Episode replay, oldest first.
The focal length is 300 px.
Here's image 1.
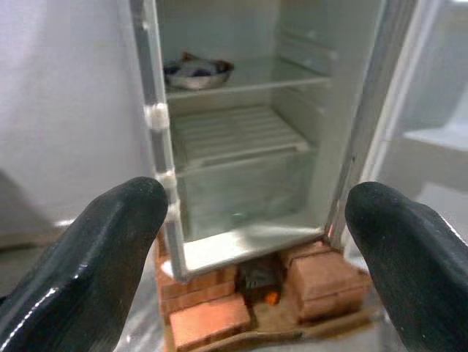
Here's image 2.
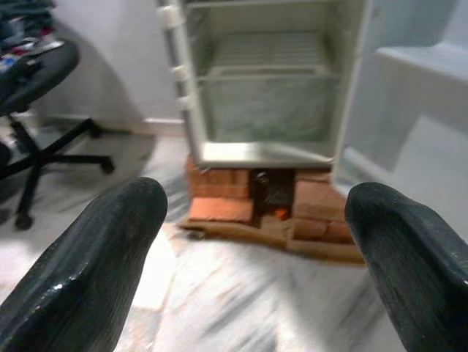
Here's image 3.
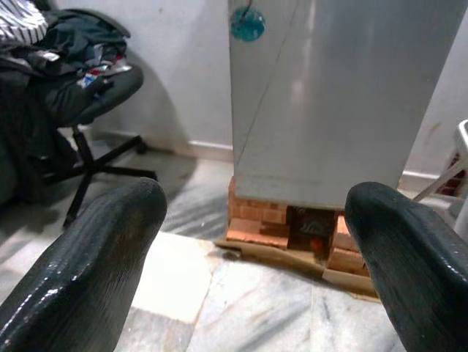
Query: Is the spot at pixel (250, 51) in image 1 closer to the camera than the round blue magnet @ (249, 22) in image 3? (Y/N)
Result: N
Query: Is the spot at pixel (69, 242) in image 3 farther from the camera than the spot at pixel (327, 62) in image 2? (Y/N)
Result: N
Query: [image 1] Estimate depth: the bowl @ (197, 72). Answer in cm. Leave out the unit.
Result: 59.1
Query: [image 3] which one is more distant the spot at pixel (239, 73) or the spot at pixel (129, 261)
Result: spot at pixel (239, 73)
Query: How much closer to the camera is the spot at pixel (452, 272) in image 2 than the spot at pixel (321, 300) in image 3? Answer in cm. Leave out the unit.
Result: 82.7
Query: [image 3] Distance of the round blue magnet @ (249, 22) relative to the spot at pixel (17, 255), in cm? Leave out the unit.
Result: 109.5
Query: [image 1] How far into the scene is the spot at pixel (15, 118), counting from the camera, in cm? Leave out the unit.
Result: 83.1
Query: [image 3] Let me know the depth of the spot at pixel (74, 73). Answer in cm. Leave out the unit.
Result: 95.5
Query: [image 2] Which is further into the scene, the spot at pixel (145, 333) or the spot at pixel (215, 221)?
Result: spot at pixel (215, 221)
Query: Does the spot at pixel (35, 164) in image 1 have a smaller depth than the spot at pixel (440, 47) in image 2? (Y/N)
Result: N
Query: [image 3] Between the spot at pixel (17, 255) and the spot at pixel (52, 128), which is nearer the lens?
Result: spot at pixel (52, 128)
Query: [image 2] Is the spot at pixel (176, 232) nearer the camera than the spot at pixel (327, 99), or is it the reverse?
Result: spot at pixel (327, 99)
